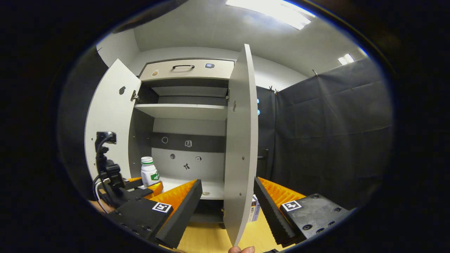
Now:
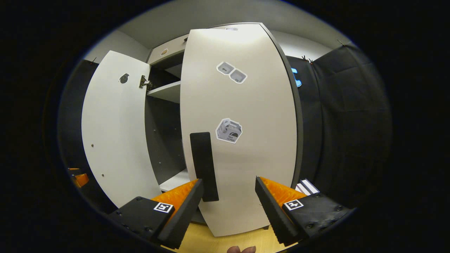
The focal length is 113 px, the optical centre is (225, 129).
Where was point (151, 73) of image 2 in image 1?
[140, 89]
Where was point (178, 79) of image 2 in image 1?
[159, 98]
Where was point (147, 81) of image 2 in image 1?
[136, 96]
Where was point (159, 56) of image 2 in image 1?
[150, 76]
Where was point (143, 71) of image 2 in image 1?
[135, 86]
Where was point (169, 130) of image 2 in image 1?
[143, 138]
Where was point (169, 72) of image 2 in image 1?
[154, 90]
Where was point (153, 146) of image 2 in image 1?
[131, 149]
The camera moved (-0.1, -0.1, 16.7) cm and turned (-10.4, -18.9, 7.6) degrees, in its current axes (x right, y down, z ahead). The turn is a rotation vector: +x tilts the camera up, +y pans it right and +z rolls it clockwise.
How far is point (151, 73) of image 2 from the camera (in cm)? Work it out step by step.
Match in image 1: (140, 89)
Lens distortion: too large to triangulate
Depth by eye ≈ 35.4 cm
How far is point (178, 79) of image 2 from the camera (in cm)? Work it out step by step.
Match in image 1: (159, 98)
Lens distortion: too large to triangulate
Depth by eye ≈ 58.4 cm
